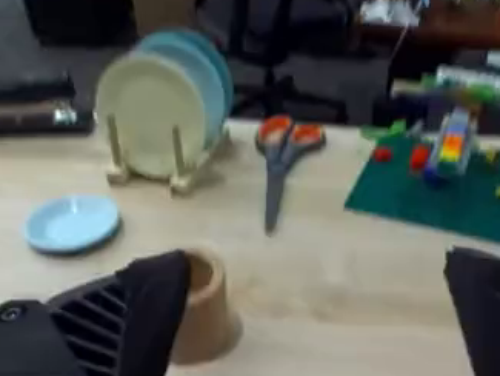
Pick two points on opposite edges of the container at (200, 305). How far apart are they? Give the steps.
Actual span ≈ 7.3 cm
Edge pixels: (203, 361), (217, 256)
Apparent span = √((217 − 203)² + (361 − 256)²) = 106 px
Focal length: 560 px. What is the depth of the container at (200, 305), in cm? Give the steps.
Distance from the camera = focal length × actual span / apparent span = 560 × 7.3 / 106 = 38.6 cm
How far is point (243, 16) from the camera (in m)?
1.997
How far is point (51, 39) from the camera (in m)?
3.307
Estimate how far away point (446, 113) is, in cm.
55.4
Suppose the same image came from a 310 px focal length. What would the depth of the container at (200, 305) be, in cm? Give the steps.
Distance from the camera = focal length × actual span / apparent span = 310 × 7.3 / 106 = 21.3 cm
